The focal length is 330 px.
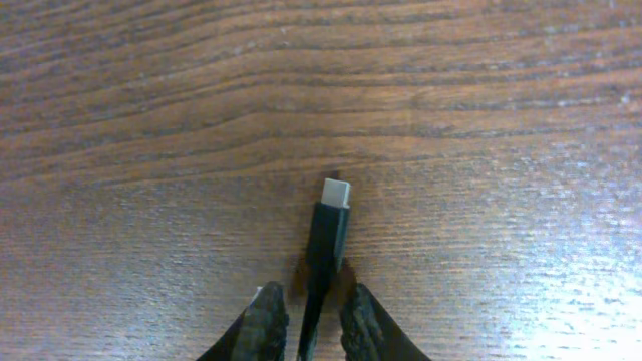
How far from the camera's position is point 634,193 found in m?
0.082

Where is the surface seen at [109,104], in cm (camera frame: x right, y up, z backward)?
(-6.9, 2.5, -10.6)

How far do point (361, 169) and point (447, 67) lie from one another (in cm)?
3.6

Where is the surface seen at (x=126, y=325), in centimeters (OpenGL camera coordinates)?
(-6.8, -5.2, -11.5)

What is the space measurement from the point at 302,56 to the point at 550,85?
66 mm

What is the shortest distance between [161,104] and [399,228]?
83mm

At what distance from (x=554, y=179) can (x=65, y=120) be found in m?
0.152

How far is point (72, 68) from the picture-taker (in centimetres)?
10.7

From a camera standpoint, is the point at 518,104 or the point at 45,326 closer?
the point at 518,104

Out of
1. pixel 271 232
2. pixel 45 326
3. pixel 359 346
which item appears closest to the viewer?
pixel 359 346

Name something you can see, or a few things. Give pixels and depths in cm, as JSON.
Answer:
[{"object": "charger", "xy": [326, 236], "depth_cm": 9.1}]

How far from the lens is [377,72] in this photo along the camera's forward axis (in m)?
0.090

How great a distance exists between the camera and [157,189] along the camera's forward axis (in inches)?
4.20

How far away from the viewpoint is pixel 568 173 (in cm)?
8.4

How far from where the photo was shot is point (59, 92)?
0.110m

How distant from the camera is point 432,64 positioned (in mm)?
87

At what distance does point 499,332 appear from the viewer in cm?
9.2
